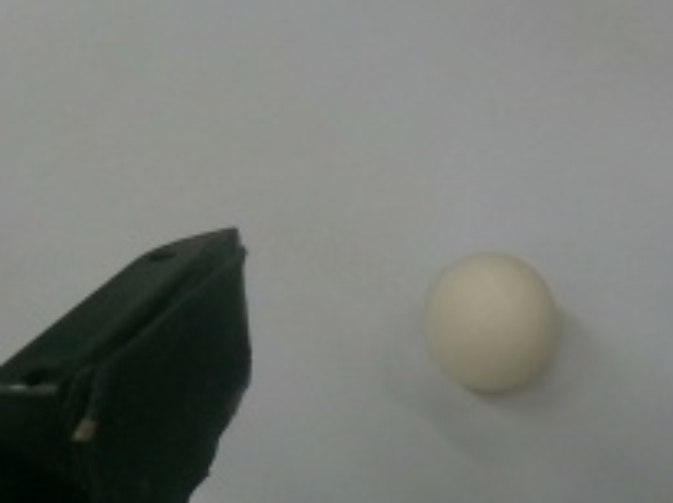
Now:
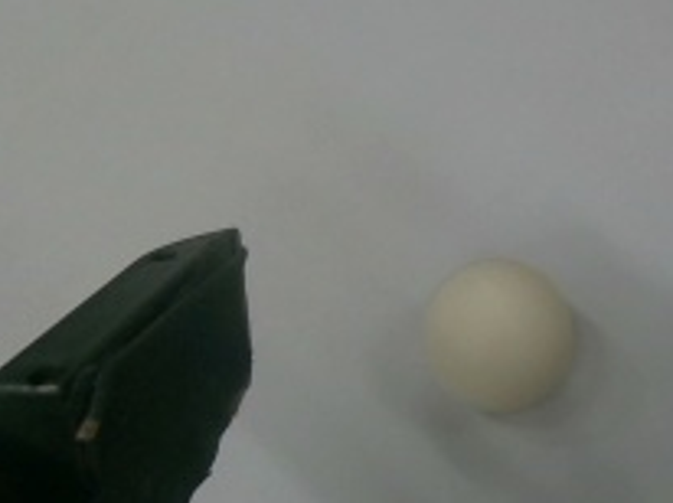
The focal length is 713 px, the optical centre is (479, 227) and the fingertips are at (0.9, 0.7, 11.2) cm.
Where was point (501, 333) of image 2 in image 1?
[497, 315]
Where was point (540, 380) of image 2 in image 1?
[529, 363]
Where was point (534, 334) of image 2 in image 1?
[525, 319]
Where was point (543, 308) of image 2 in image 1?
[534, 295]
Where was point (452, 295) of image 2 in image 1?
[452, 282]
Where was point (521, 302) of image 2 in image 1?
[514, 288]
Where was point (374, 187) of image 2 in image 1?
[371, 205]
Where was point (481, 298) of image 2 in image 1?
[479, 284]
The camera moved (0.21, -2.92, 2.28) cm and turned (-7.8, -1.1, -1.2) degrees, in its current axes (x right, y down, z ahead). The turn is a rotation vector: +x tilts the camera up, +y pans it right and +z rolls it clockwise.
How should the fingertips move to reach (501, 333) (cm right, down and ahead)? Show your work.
Same point in image 1: (497, 315)
Lens distortion: small
Without the rotation = (497, 315) rotated by (7.8, 1.1, 1.2) degrees = (510, 218)
Disparity in y = 218 - 333 = -115 px
Pixels from centre = 218 - 227 = -9 px
Depth = (focal length * move down - pixels from centre * move ahead) / disparity = (713 * (-2.92) - (-9) * 2.28) / (-115) = (-2081.96 - (-20.52)) / (-115) = -2061.44 / (-115) = 17.9 cm
Right of the camera = (x - centre x) * depth / focal length = (501 - 479) * 17.9 / 713 = 0.6 cm
Down from the camera = (y - centre y) * depth / focal length = (333 - 227) * 17.9 / 713 = 2.7 cm
Offset = (right, down, depth) - fingertips = (0.6, 2.7, 17.9) - (0.9, 0.7, 11.2) = (-0.3, 2.0, 6.7) cm
Would the fingertips close on that exact spot? no
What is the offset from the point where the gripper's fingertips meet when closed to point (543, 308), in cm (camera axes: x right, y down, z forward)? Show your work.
Same point in image 1: (534, 295)
Lens distortion: small
Without the rotation = (534, 295) rotated by (7.8, 1.1, 1.2) degrees = (547, 199)
Disparity in y = 199 - 308 = -109 px
Pixels from centre = 199 - 227 = -28 px
Depth = (focal length * move down - pixels from centre * move ahead) / disparity = (713 * (-2.92) - (-28) * 2.28) / (-109) = (-2081.96 - (-63.84)) / (-109) = -2018.12 / (-109) = 18.5 cm
Right of the camera = (x - centre x) * depth / focal length = (543 - 479) * 18.5 / 713 = 1.7 cm
Down from the camera = (y - centre y) * depth / focal length = (308 - 227) * 18.5 / 713 = 2.1 cm
Offset = (right, down, depth) - fingertips = (1.7, 2.1, 18.5) - (0.9, 0.7, 11.2) = (0.8, 1.4, 7.3) cm
Would the fingertips close on that exact spot? no
